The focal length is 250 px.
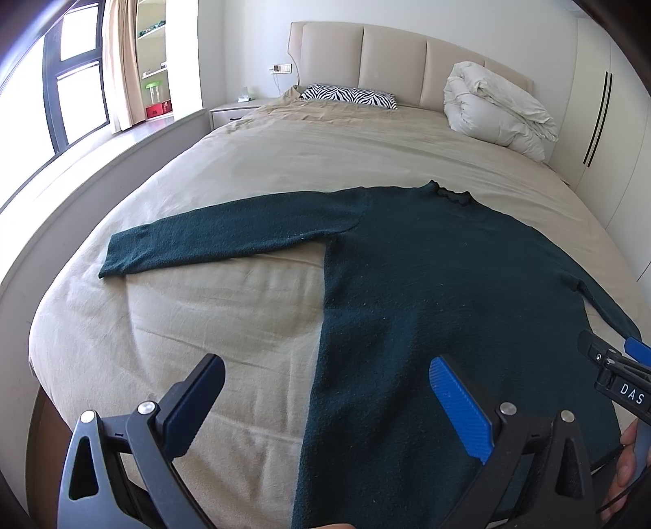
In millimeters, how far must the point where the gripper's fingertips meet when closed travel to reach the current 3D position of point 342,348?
121

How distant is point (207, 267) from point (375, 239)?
0.796ft

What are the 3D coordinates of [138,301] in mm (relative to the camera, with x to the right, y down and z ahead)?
(-253, 31, 270)

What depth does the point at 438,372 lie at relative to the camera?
0.335ft

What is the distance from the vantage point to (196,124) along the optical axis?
4.620 ft

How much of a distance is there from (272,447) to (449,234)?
40.2cm

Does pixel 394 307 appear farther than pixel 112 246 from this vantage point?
No

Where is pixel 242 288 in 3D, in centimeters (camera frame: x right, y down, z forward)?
(-10.2, 1.2, 30.0)

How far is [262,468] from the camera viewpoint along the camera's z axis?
0.170 m

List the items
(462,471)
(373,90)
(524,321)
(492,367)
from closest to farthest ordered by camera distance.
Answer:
(462,471) < (492,367) < (524,321) < (373,90)

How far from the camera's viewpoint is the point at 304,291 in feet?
0.995

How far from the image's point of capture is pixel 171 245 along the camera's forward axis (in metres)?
0.328

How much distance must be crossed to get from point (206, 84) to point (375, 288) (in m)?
2.095

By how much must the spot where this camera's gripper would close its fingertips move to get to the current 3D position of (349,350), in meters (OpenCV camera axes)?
(0.026, 0.037, 0.114)

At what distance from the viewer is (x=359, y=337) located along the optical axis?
254mm

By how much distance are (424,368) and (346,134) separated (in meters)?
0.750

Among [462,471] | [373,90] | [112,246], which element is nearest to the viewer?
[462,471]

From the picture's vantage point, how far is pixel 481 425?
2.37 inches

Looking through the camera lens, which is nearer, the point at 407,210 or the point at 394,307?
the point at 394,307

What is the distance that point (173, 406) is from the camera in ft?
0.233

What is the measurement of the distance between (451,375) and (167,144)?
1.805 metres

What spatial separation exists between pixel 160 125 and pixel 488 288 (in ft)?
6.529

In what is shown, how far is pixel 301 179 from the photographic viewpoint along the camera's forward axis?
492 millimetres

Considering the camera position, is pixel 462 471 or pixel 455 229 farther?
pixel 455 229

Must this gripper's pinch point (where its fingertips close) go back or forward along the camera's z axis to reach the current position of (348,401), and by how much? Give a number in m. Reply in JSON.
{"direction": "forward", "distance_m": 0.080}

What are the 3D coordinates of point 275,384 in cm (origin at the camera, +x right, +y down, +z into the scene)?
(-4.8, 10.4, 22.7)

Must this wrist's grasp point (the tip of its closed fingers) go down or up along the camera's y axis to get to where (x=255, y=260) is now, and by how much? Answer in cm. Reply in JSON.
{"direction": "up", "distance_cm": 6.0}
